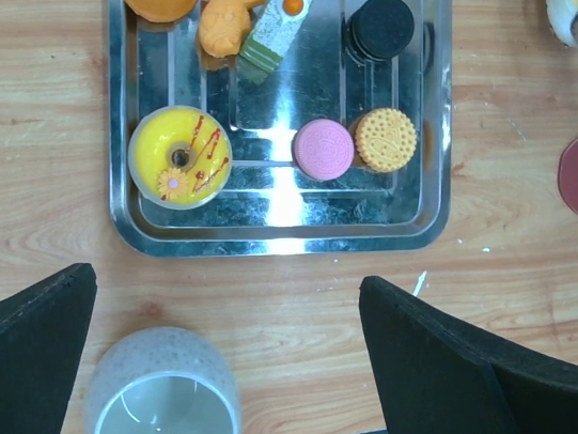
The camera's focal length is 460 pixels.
If this picture were rotated 180 degrees, would the off-white mug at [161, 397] end up to the right or left of the pink cake?
right
Is the gripper's right side, from the camera's view, the side facing the pink cake?
yes
If you index the photo as a matrix with rows counted from the top, does the off-white mug sit in an earlier row than the pink cake?
no
Plotting raw top-origin pixel (x, y) centers on a standard y-up chart, which point sits nearer the chart's top, the pink cake or the off-white mug?
the off-white mug
